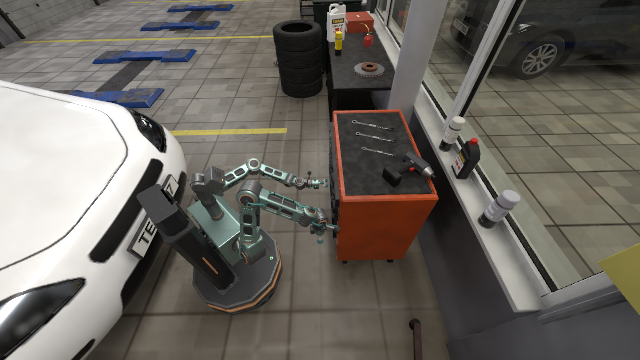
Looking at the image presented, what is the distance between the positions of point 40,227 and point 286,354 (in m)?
1.388

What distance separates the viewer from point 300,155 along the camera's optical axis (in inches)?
102.67

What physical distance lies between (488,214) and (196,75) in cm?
444.4

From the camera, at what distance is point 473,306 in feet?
4.044

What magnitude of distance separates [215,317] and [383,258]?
1202 millimetres

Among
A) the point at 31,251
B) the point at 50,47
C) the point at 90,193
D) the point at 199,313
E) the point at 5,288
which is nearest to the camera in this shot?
the point at 5,288

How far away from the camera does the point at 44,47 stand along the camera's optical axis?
4866mm

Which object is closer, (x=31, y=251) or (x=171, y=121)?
(x=31, y=251)

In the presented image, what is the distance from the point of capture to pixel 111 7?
270.87 inches

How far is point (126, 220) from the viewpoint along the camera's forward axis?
4.075ft

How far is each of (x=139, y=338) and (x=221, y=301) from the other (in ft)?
2.099

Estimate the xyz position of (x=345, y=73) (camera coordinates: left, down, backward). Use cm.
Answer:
(-22.2, -92.6, -205.7)

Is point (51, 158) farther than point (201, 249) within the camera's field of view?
Yes

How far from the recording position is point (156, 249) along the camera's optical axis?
4.616ft

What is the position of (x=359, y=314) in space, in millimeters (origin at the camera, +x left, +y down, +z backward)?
(-263, 897, -1577)

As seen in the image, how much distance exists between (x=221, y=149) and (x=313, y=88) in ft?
5.009

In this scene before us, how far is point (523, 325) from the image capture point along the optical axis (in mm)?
890

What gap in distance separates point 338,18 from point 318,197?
181.2 centimetres

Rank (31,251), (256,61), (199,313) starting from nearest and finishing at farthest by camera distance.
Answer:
(31,251), (199,313), (256,61)

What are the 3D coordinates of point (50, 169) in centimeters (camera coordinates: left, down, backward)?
(134.8, -5.2, -118.3)

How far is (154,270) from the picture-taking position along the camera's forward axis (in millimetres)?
1792

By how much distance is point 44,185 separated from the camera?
112.7 centimetres
